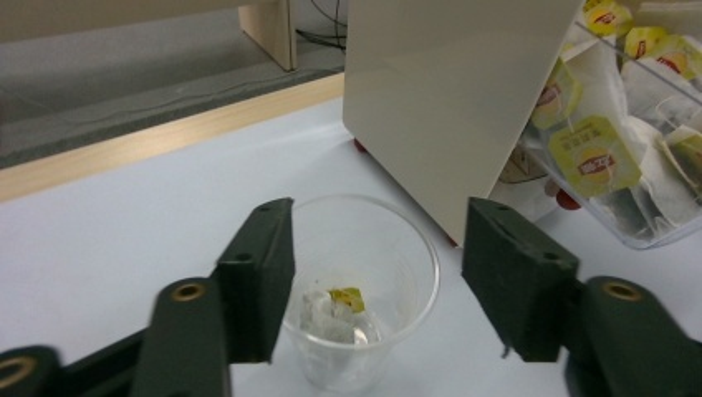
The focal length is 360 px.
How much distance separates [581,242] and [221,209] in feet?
0.919

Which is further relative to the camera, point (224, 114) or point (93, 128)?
point (93, 128)

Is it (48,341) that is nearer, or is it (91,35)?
(48,341)

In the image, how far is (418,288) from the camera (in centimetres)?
15.7

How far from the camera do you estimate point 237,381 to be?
0.194 meters

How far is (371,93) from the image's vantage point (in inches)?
10.47

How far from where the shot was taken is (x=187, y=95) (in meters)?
1.556

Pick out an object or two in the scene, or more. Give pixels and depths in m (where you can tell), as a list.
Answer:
- cream dispenser [451,100]: 0.201 m
- clear plastic cup [360,290]

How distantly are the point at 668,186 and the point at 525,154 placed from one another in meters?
0.062

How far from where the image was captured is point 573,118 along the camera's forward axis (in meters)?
0.152

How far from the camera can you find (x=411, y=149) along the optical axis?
25.1cm

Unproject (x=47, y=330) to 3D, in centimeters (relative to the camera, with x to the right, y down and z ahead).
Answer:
(-17.6, 7.6, 20.6)

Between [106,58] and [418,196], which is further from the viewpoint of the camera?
[106,58]

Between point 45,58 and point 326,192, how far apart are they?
2.073 m

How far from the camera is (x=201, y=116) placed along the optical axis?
1.266ft

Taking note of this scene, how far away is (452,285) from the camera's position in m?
0.244

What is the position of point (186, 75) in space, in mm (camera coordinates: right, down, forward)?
(-768, -576, 1664)

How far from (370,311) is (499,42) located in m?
0.157
